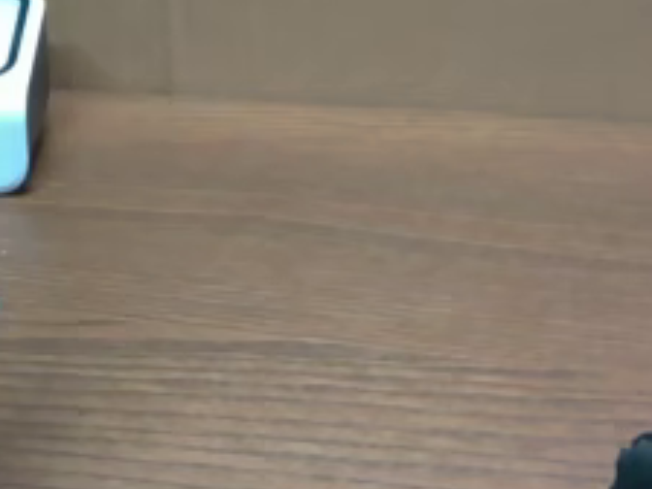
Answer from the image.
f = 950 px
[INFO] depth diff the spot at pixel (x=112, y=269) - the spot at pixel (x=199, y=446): 95 millimeters
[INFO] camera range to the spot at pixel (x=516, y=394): 398 millimeters
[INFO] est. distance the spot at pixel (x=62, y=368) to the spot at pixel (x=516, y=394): 183 millimeters
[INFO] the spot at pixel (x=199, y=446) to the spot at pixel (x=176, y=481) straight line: 20 millimeters
